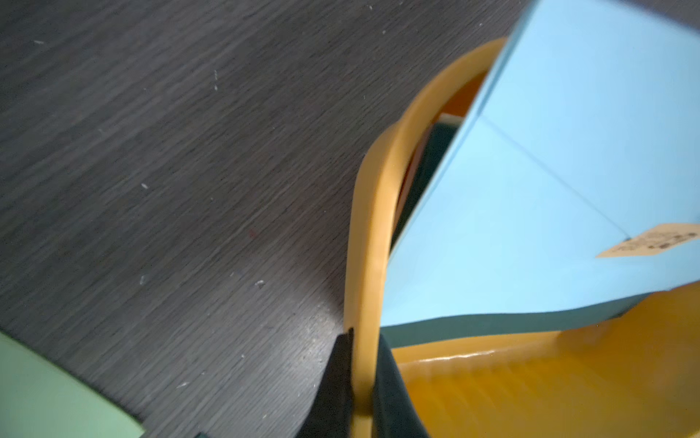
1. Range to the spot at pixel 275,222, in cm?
13.6 centimetres.
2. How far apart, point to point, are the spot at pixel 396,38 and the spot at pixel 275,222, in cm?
12.7 centimetres.
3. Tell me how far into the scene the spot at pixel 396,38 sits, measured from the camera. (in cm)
15.1 centimetres.
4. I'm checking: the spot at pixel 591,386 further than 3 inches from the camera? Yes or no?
Yes.
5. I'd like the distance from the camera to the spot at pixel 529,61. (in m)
0.044 metres.
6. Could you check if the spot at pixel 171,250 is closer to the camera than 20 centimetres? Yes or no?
Yes.
